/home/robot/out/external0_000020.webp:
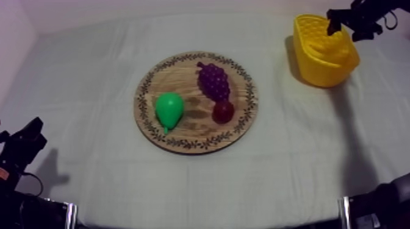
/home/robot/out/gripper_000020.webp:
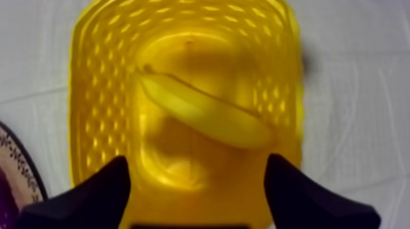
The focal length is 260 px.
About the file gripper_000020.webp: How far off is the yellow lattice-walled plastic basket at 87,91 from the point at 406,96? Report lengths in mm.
around 386 mm

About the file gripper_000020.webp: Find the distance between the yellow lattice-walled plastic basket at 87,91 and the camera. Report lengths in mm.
around 204 mm

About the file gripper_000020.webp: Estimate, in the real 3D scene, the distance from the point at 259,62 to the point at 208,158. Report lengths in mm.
around 115 mm

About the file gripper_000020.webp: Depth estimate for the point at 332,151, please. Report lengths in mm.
around 275 mm

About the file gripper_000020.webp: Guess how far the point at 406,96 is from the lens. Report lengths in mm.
around 271 mm

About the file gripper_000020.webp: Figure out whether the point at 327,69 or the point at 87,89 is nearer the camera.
the point at 87,89

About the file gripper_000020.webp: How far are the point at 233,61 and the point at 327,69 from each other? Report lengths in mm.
around 115 mm

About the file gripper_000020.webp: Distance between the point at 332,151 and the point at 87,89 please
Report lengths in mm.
around 271 mm

